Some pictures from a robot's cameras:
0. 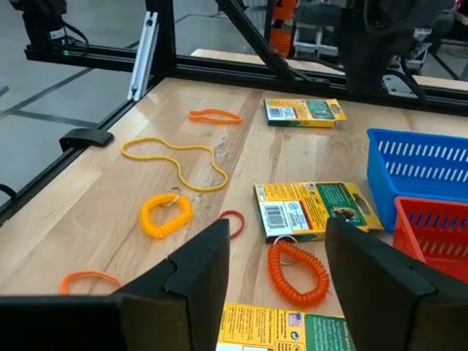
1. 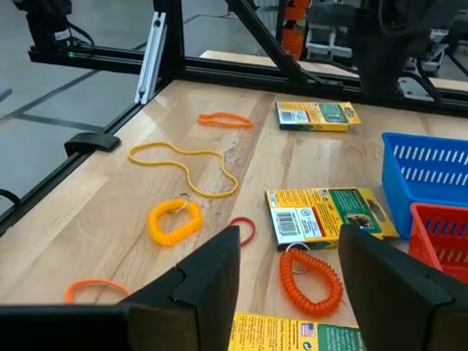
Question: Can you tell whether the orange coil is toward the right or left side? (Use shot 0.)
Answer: Right.

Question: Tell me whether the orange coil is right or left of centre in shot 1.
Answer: Right.

